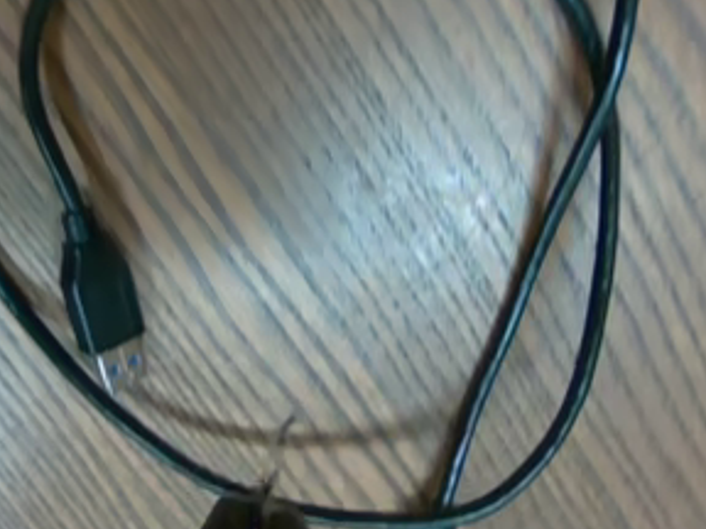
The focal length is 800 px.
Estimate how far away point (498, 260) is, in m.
0.207
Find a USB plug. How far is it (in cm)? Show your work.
Position in the image: (101, 302)
Endpoints: (64, 302), (136, 285)
Apparent span = √((136 - 64)² + (302 - 285)²) = 74 px
Physical span ≈ 1.8 cm
Depth = focal length × physical span / apparent span = 800 × 1.8 / 74 = 19.5 cm
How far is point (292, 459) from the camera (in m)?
0.223
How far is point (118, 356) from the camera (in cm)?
21.0
